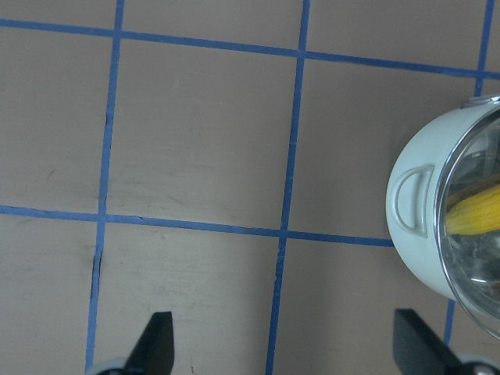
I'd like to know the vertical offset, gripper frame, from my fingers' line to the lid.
1.9 cm up
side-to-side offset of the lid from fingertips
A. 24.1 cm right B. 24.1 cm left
A
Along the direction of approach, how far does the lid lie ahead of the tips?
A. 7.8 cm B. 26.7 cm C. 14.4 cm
B
